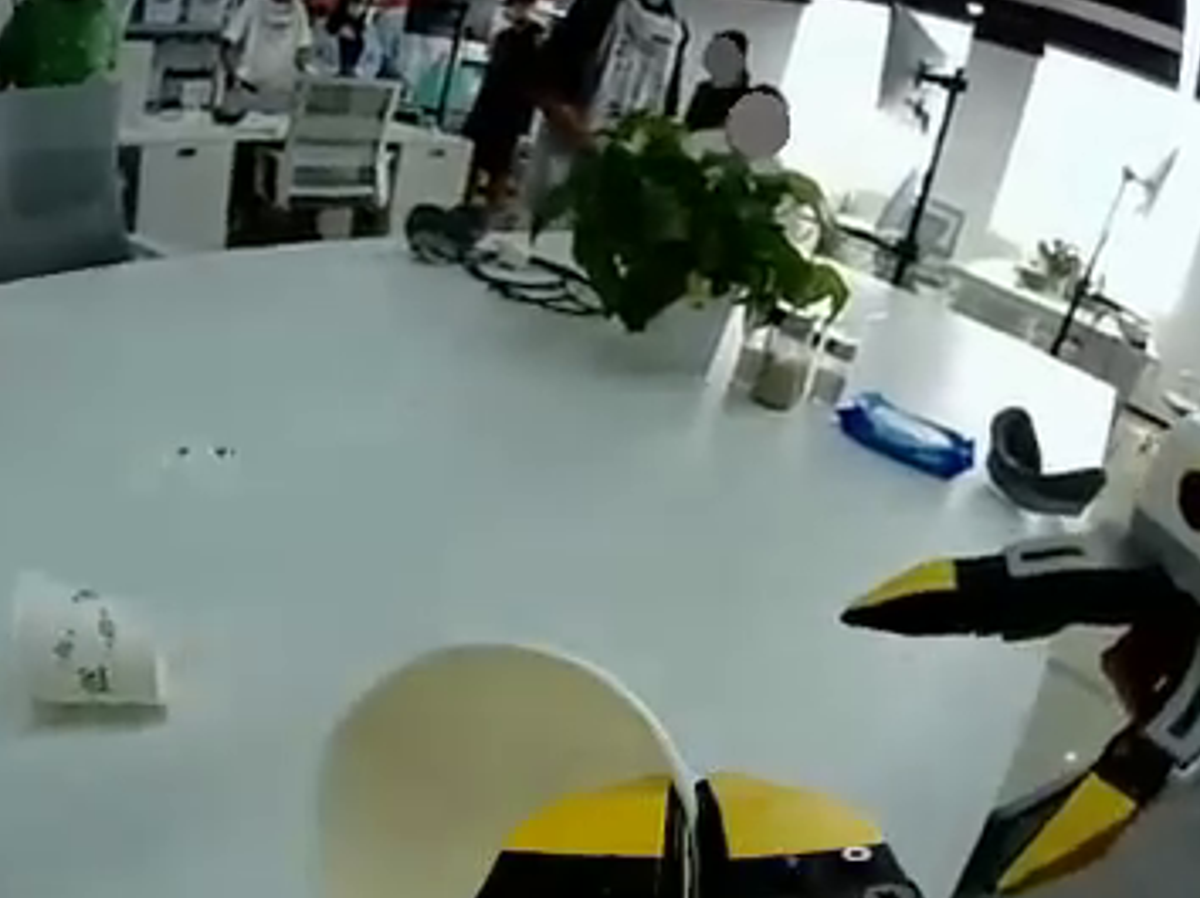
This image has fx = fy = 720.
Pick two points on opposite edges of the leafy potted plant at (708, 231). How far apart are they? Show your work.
Real span ≈ 28.2 cm
Edge pixels: (602, 303), (793, 174)
Span in pixels = √((793 − 602)² + (303 − 174)²) = 230 px
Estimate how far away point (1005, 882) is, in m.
0.17
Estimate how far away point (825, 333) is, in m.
0.91
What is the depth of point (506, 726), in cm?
11.1
